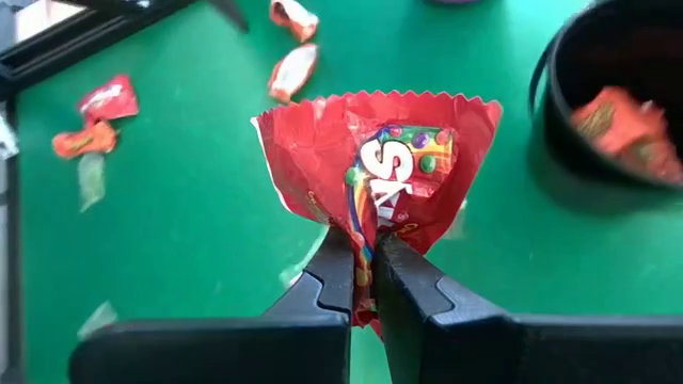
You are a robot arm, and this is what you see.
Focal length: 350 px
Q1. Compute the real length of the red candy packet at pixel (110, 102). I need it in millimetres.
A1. 73 millimetres

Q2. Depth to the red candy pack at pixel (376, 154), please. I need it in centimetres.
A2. 9.3 centimetres

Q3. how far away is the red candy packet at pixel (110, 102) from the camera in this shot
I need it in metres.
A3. 0.431 metres

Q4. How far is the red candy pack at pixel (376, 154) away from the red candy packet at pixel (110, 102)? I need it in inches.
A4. 18.2 inches

